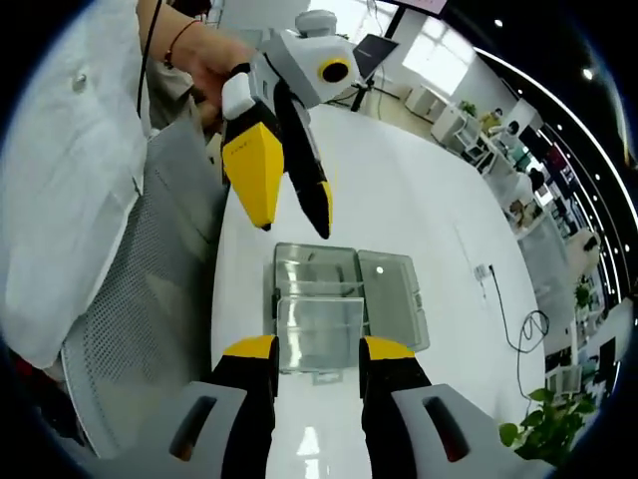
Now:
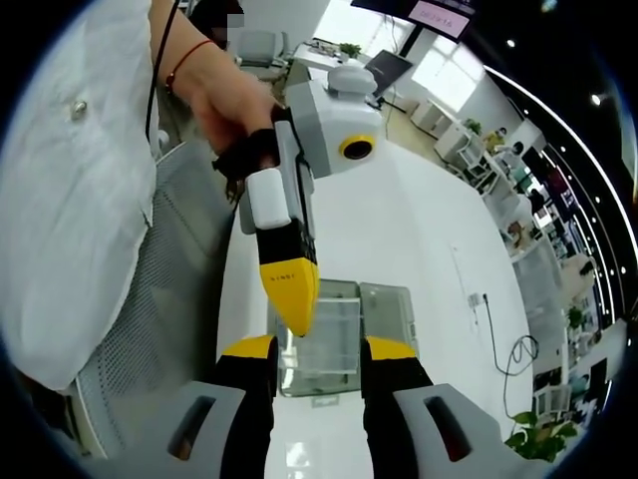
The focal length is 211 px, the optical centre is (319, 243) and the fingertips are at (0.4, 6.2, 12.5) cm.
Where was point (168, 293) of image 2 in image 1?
[162, 275]
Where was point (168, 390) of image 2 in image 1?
[169, 384]
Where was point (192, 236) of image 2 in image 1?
[187, 216]
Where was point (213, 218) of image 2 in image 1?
[209, 201]
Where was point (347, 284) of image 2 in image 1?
[344, 252]
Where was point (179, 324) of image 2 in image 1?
[174, 309]
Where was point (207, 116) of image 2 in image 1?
[203, 76]
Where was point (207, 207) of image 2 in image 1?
[203, 189]
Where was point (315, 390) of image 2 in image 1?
[316, 367]
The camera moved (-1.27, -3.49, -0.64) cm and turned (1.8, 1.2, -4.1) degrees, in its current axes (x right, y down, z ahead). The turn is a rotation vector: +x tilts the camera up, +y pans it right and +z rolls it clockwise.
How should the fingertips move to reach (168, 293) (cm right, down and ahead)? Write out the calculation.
Match in image 1: (162, 275)
Lens distortion: too large to triangulate
Estimated depth ≈ 20.0 cm
Right of the camera ≈ -18.0 cm
Down from the camera ≈ 6.0 cm
Offset = (right, down, depth) − fingertips = (-18.0, 6.0, 20.0) − (0.4, 6.2, 12.5) = (-18.4, -0.2, 7.5) cm
Would closing now pinch that exact spot? no
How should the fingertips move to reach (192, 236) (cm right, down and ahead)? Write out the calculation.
Match in image 1: (187, 216)
Lens distortion: too large to triangulate
Estimated depth ≈ 25.7 cm
Right of the camera ≈ -17.8 cm
Down from the camera ≈ -1.1 cm
Offset = (right, down, depth) − fingertips = (-17.8, -1.1, 25.7) − (0.4, 6.2, 12.5) = (-18.2, -7.3, 13.2) cm
Would closing now pinch that exact spot? no
